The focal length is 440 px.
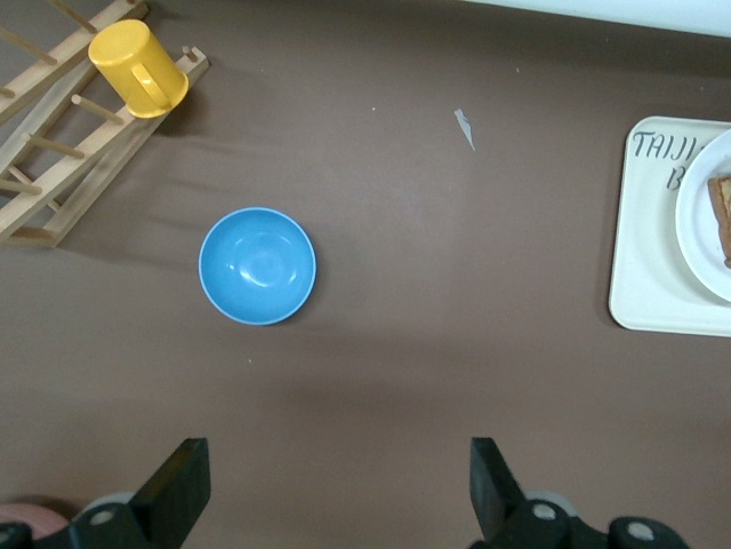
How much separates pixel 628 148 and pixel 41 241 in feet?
2.366

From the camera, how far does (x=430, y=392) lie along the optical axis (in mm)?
564

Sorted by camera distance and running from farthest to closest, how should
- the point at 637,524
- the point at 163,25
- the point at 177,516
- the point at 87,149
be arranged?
1. the point at 163,25
2. the point at 87,149
3. the point at 177,516
4. the point at 637,524

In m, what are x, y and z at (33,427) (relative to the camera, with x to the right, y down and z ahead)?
(-0.432, 0.190, 0.565)

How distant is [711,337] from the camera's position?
22.13 inches

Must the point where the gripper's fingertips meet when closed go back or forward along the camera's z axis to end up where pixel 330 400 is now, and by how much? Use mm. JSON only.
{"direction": "forward", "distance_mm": 400}

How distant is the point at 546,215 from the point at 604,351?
0.623 ft

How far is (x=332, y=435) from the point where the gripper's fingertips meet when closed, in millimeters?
427

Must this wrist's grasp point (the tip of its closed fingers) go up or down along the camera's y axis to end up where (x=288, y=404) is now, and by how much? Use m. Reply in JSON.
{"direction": "down", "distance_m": 0.097}

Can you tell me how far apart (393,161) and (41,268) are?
46.3 cm

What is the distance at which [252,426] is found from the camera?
56.6cm

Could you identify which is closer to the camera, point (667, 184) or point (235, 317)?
point (235, 317)

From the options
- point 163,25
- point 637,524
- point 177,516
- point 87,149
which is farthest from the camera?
point 163,25

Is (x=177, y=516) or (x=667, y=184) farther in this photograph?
(x=667, y=184)

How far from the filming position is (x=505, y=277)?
55.7cm

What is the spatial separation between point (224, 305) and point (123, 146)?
0.228m

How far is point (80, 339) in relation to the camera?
559mm

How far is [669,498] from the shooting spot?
0.570 m

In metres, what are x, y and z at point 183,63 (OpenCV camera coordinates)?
(-0.219, -0.255, 0.518)

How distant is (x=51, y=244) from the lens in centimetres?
53.7

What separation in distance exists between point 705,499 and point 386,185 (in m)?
0.577

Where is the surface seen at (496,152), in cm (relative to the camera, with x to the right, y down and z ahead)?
(15.8, -15.8, 54.8)

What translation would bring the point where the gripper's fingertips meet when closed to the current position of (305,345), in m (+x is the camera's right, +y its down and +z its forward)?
(-0.070, 0.022, 0.396)

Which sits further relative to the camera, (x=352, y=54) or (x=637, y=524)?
(x=352, y=54)

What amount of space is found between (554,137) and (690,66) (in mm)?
189

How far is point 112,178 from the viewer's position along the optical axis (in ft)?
1.777

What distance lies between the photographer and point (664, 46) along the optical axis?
0.543m
